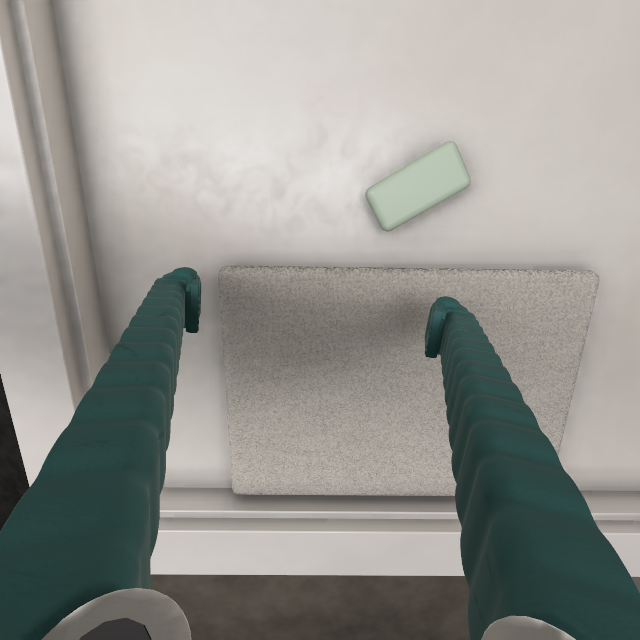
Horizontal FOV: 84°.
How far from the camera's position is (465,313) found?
272 millimetres

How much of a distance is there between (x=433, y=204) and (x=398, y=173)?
0.05 metres

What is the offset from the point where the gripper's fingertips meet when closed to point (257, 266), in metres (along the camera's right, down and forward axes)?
(-0.064, -0.049, 0.079)

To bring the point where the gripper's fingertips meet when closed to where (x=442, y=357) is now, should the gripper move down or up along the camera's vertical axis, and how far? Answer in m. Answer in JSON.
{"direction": "down", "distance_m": 0.035}

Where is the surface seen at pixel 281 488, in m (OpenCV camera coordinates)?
(-0.050, 0.217, 0.452)

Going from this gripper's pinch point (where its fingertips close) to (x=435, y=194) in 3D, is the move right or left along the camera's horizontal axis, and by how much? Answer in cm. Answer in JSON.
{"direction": "right", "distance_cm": 12.0}

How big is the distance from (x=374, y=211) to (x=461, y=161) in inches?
3.75

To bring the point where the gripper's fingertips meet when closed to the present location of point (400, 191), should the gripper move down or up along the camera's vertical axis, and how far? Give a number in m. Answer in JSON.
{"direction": "up", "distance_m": 0.119}

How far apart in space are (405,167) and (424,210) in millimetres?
46

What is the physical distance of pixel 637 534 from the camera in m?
0.43

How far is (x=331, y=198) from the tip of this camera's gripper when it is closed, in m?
0.14

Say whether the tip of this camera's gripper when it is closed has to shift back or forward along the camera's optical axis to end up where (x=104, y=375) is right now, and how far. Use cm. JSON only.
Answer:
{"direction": "back", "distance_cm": 19.2}

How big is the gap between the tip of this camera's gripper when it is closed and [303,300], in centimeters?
8.3

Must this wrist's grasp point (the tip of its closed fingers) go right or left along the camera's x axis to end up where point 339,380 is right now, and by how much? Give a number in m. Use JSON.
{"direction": "right", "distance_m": 0.026}

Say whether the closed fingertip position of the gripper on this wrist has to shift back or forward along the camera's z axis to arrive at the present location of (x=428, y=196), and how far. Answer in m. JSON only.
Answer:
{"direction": "forward", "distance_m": 0.050}

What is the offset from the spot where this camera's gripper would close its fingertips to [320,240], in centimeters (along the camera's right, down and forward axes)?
(0.4, -7.8, 8.4)

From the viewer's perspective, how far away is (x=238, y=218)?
1.248ft

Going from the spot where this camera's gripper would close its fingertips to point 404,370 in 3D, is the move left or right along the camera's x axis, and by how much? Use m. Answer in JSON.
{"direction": "right", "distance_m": 0.102}

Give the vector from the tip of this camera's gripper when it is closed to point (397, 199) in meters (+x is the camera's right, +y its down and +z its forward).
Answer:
(0.082, -0.112, 0.050)

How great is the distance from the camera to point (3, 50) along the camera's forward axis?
28.7cm
